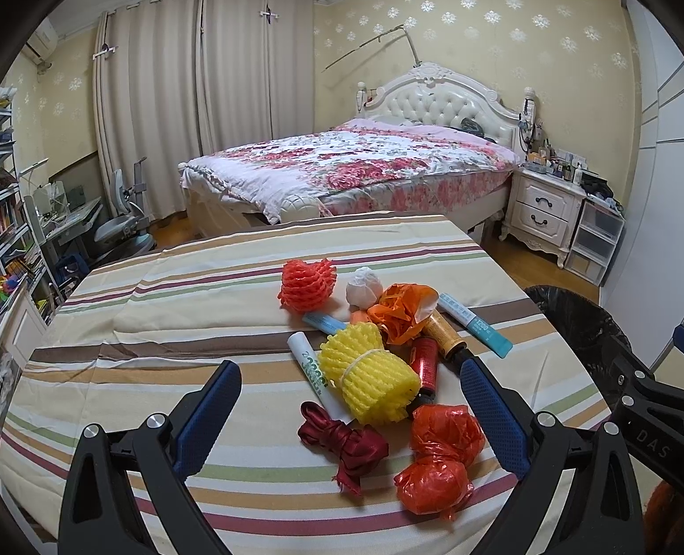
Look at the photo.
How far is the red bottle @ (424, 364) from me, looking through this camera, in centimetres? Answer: 20 cm or so.
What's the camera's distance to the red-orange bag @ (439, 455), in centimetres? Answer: I'd estimate 13 cm.
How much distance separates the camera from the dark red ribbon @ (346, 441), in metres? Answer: About 0.15 m from the camera.
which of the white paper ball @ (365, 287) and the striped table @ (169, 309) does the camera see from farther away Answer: The striped table.
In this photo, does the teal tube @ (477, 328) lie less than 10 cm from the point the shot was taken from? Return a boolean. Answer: false
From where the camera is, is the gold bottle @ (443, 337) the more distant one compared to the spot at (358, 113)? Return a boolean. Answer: false
